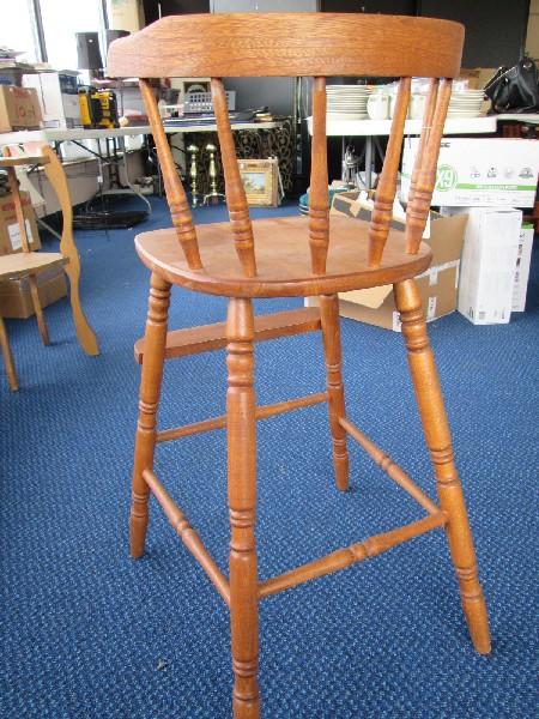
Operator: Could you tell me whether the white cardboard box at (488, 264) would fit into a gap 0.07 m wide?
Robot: no
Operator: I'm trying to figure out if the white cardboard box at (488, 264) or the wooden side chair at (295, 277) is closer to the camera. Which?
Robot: wooden side chair
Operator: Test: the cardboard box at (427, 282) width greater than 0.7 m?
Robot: no
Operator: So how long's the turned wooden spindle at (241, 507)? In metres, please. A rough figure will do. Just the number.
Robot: 0.6
